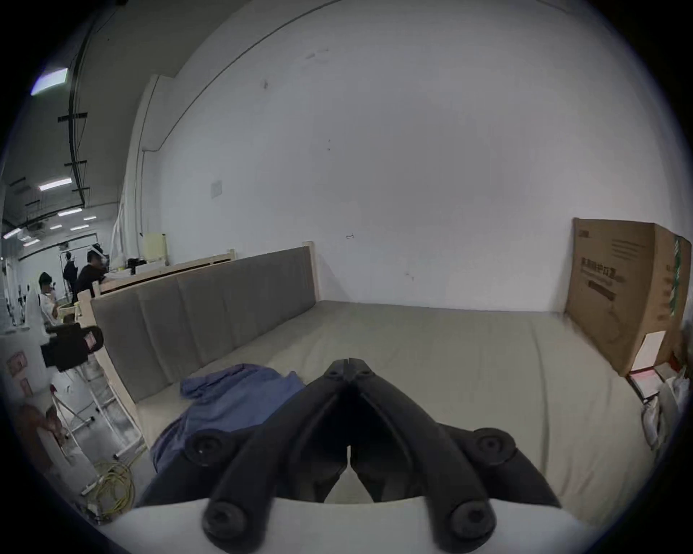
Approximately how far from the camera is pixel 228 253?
162.5 cm

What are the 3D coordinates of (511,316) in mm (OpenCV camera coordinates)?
(791, 189, 766)

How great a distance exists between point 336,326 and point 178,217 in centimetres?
285.7

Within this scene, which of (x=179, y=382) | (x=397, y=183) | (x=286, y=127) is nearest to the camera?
(x=179, y=382)

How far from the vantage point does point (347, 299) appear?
1.262m

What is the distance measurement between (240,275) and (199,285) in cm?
19.7

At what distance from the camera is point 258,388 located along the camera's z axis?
507 mm

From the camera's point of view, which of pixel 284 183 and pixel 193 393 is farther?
pixel 284 183

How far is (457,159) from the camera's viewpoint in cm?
80.0

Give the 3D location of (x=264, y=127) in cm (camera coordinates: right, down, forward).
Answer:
(-64.2, -116.5, 123.7)

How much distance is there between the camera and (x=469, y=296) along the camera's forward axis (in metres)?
0.934

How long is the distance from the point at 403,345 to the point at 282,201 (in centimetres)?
118.0

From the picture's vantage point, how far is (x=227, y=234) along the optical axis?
166.3 cm

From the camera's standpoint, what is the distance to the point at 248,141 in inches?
52.53

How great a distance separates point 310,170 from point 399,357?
1.150 meters

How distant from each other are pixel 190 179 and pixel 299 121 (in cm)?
178.8

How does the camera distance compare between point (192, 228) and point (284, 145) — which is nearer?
point (284, 145)

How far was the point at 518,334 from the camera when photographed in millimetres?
614

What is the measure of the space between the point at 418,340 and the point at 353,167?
0.940 meters

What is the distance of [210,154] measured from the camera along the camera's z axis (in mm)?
1590

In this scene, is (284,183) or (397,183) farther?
(284,183)

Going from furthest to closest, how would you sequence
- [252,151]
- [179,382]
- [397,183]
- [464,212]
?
[252,151], [397,183], [464,212], [179,382]

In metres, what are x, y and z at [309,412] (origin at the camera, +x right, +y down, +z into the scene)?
(-0.014, 0.051, 0.065)
